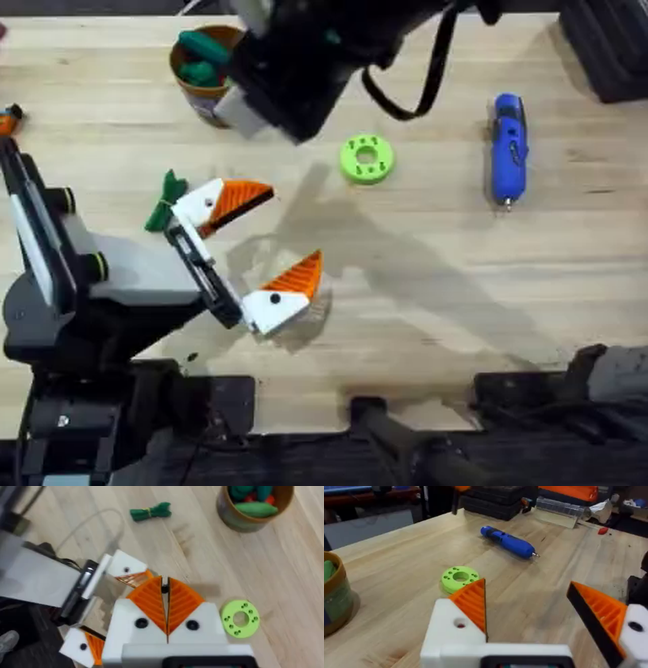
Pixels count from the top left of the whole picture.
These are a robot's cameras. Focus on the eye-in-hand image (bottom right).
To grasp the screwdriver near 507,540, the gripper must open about 5 centimeters.
